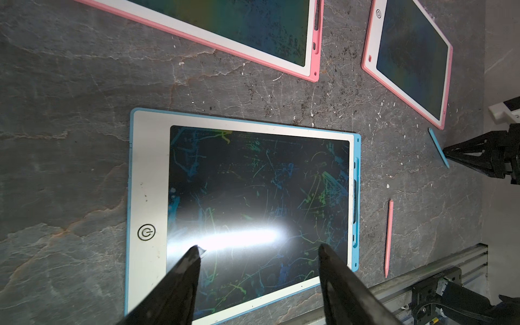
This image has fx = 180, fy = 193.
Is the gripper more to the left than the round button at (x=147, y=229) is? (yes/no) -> No.
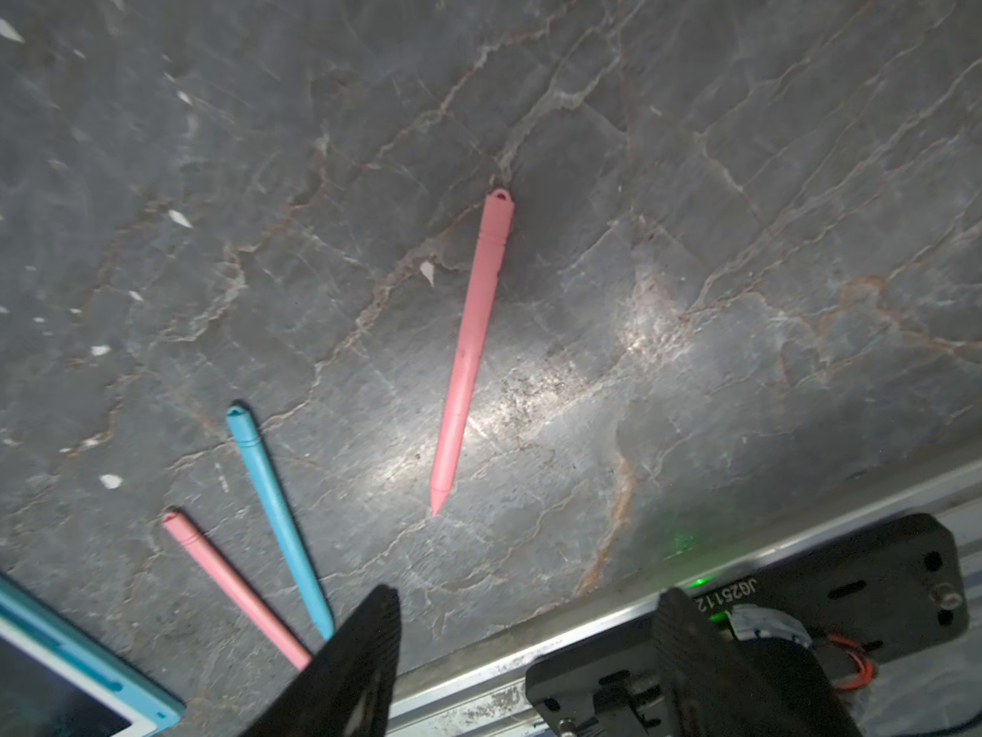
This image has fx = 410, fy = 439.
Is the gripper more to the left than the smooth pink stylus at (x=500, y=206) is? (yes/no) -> No.
